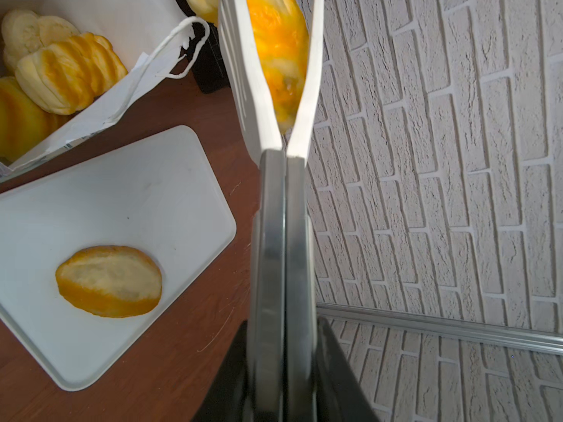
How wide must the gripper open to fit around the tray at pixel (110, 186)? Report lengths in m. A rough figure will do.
0.27 m.
